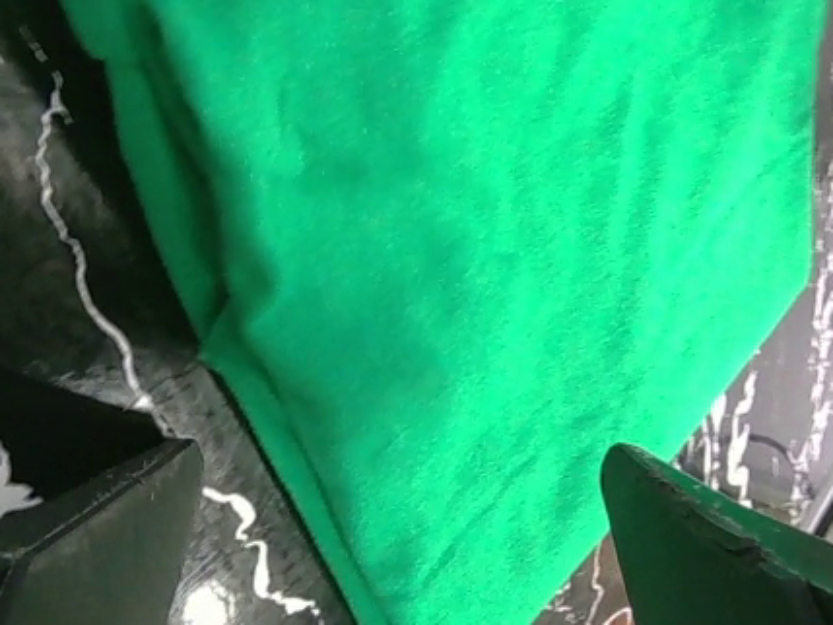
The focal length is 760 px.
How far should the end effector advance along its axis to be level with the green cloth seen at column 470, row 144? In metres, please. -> I'd say 0.056m.
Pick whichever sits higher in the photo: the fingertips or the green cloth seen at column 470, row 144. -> In the photo, the green cloth seen at column 470, row 144 appears higher than the fingertips.
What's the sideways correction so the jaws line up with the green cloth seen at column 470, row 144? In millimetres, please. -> About 16mm to the right, I think.
